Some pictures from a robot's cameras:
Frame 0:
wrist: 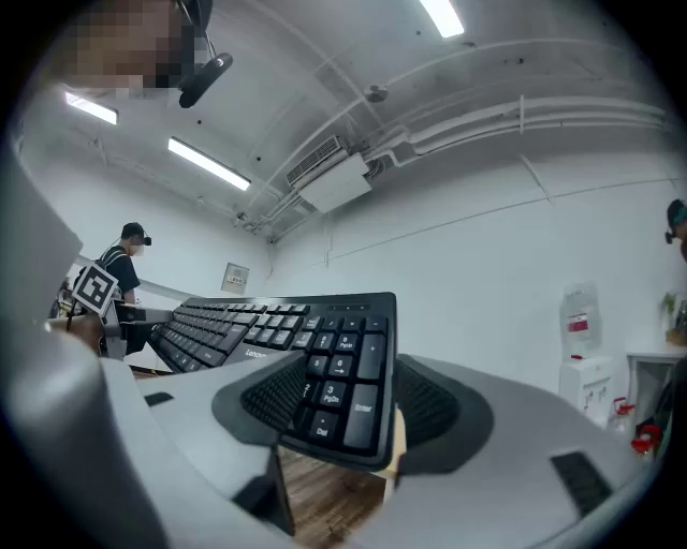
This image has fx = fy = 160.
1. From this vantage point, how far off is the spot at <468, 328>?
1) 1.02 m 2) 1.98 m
1
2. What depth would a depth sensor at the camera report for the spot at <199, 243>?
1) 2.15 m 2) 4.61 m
1
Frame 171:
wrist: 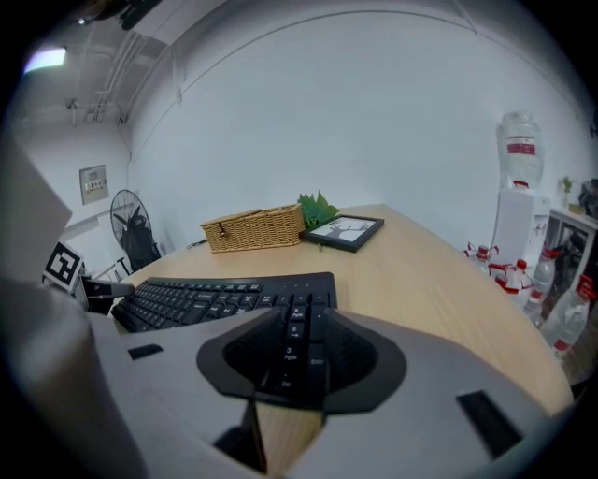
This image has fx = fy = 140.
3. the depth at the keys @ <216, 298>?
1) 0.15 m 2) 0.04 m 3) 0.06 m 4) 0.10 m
1
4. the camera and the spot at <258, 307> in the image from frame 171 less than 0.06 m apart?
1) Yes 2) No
2
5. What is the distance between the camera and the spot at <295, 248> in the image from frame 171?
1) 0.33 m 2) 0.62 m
1
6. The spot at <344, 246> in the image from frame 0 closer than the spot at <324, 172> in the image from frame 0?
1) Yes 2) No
2
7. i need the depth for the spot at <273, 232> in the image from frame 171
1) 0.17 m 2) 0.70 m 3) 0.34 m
3
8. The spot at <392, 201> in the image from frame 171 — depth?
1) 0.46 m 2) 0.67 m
2
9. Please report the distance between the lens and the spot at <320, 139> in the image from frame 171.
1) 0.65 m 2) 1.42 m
1
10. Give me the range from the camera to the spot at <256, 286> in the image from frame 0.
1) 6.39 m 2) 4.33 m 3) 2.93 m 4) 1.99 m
3
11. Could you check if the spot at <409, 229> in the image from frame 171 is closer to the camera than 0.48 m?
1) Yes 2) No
1
